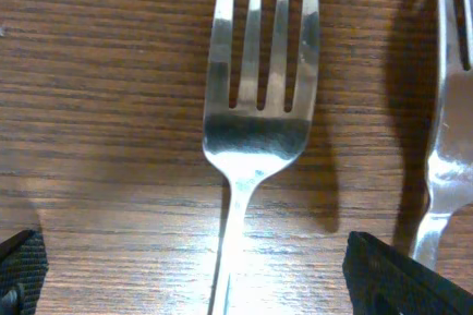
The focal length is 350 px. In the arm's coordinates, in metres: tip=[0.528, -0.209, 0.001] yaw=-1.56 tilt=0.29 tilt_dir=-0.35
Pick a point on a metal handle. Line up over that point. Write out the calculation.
Metal handle: at (435, 221)
Where the gripper would land: (188, 237)
Gap right in the image ≈ 0.068 m
Gap up in the image ≈ 0.006 m
Image right, in the arm's axes = (cos(yaw), sin(yaw)) = (cos(-1.56), sin(-1.56)) = (0.011, -1.000)
Image up, in the arm's axes = (-sin(yaw), cos(yaw)) = (1.000, 0.011)
Move = gap right * image right + gap up * image up = 0.068 * (0.011, -1.000) + 0.006 * (1.000, 0.011) = (0.007, -0.068) m
New position = tip + move = (0.528, -0.209) + (0.007, -0.068) = (0.535, -0.277) m
Distance to move = sqrt(0.007^2 + (-0.068)^2) = 0.068 m
Lined up before the move (within 0.02 m)? 0.068 >= 0.02, so no
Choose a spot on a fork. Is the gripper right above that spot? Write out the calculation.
Fork: at (255, 140)
Where the gripper would land: (188, 237)
Gap right in the image ≈ 0.014 m
Gap up in the image ≈ 0.031 m
Image right, in the arm's axes = (cos(yaw), sin(yaw)) = (cos(-1.56), sin(-1.56)) = (0.011, -1.000)
Image up, in the arm's axes = (-sin(yaw), cos(yaw)) = (1.000, 0.011)
Move = gap right * image right + gap up * image up = 0.014 * (0.011, -1.000) + 0.031 * (1.000, 0.011) = (0.031, -0.014) m
New position = tip + move = (0.528, -0.209) + (0.031, -0.014) = (0.559, -0.223) m
Distance to move = sqrt(0.031^2 + (-0.014)^2) = 0.034 m
Lined up (within 0.02 m)? 0.034 >= 0.02, so no
